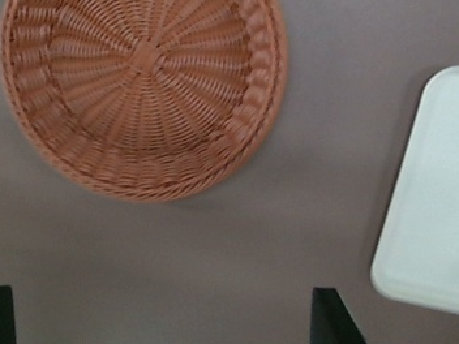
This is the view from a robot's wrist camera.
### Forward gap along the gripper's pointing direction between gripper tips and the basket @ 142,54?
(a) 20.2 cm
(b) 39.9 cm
b

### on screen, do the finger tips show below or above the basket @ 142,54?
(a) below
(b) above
a

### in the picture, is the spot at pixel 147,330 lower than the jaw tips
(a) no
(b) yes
b

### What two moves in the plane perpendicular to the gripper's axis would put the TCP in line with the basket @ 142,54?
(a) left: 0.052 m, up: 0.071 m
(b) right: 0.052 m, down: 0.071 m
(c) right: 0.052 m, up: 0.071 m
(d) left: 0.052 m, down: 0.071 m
a

